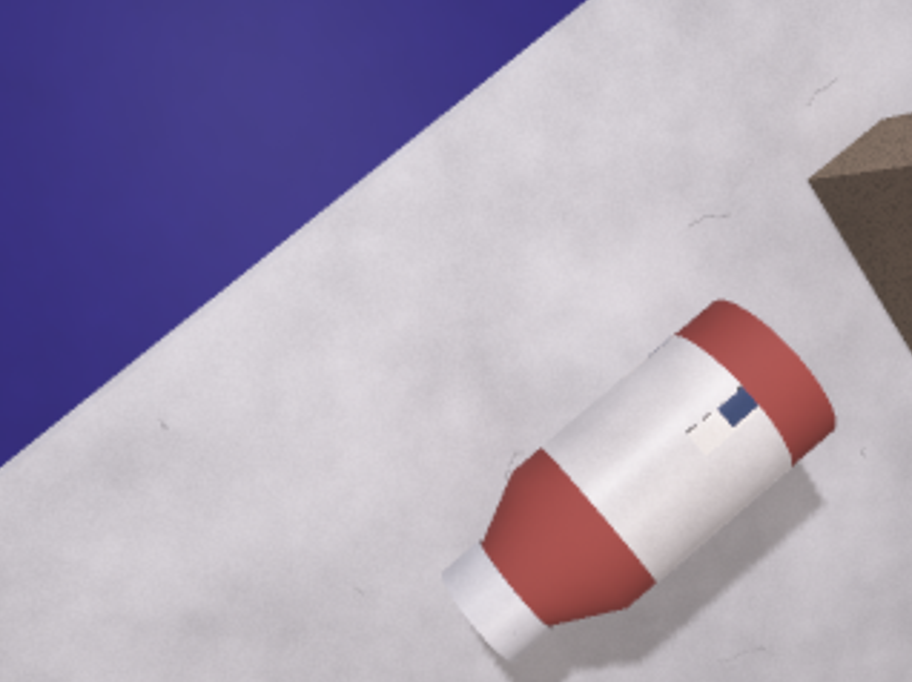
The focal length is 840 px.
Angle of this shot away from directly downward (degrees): 10
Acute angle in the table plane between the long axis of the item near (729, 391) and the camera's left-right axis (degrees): 39
